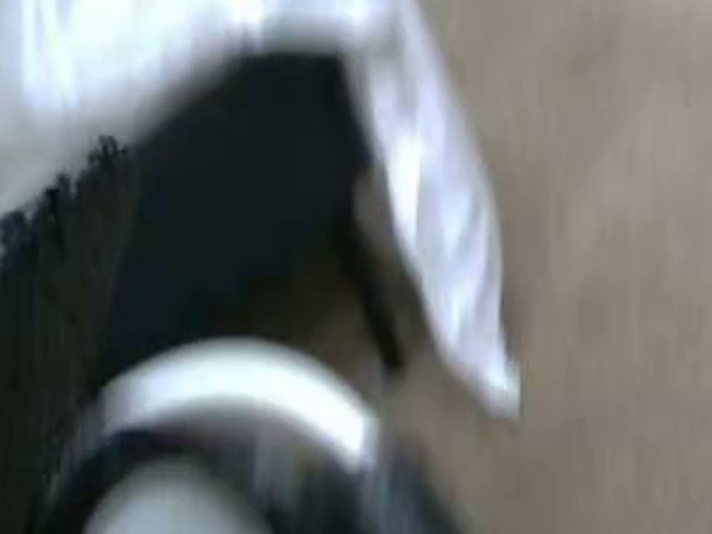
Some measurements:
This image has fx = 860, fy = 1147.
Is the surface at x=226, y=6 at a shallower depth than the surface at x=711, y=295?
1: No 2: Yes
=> 2
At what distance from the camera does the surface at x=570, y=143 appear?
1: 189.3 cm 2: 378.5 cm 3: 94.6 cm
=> 3
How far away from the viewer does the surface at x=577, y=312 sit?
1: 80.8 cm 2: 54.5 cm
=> 1
